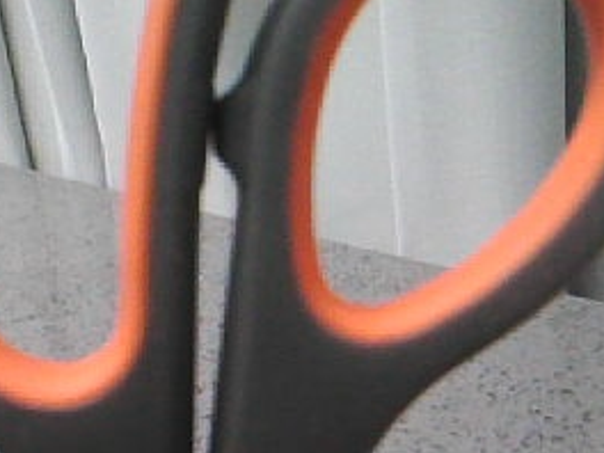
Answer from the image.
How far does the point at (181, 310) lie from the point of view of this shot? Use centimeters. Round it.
About 10cm from the camera.
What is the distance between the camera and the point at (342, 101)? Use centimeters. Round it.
Close to 50cm.
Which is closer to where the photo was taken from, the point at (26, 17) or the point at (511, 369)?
The point at (511, 369) is nearer.
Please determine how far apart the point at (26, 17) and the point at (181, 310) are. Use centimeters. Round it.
It's about 55cm.
